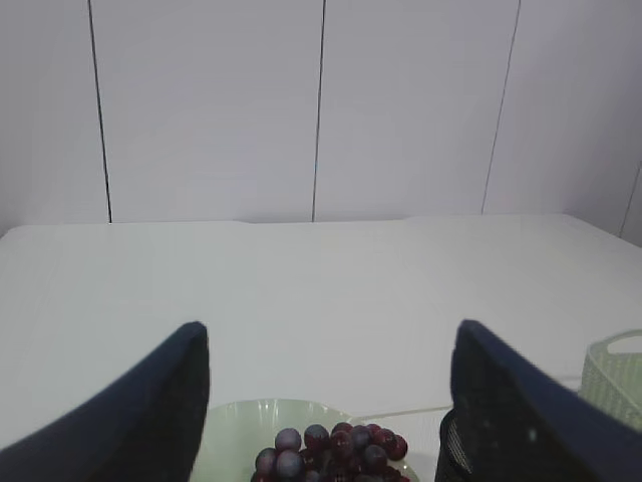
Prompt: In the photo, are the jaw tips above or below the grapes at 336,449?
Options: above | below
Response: above

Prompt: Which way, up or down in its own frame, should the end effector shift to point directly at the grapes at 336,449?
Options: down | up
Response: down

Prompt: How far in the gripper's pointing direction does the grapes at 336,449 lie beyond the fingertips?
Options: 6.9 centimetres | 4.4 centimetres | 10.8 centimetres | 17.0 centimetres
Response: 17.0 centimetres

